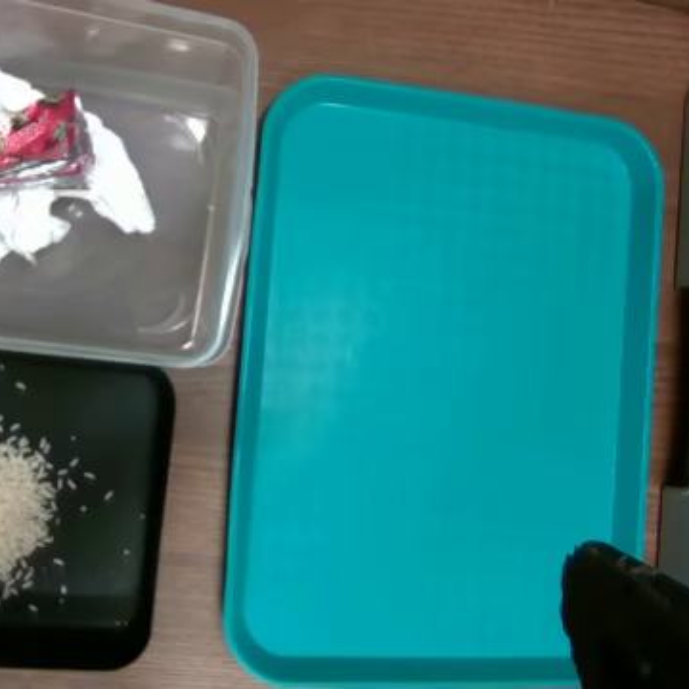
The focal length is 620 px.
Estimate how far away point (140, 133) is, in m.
0.41
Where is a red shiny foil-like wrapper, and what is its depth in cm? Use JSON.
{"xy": [31, 150], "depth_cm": 36.3}
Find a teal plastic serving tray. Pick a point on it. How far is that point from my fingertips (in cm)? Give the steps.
Where the fingertips would meet: at (265, 566), depth ≈ 9.5 cm
Teal plastic serving tray: at (452, 288), depth ≈ 44.9 cm
Forward = object depth - fingertip depth = 44.9 - 9.5 = 35.4 cm
Right of the fingertips ≈ 13.2 cm
Down from the fingertips ≈ -7.6 cm
Straight-line distance = sqrt(forward^2 + right^2 + down^2) = sqrt(35.4^2 + 13.2^2 + (-7.6)^2) = 38.5 cm
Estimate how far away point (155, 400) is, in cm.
41.3
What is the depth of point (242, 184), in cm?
33.1
